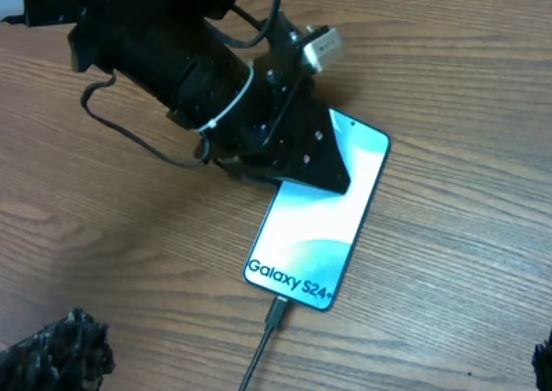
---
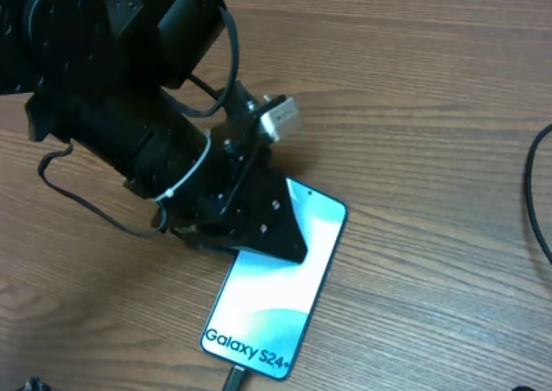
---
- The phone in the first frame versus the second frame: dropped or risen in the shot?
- risen
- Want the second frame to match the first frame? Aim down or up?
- down
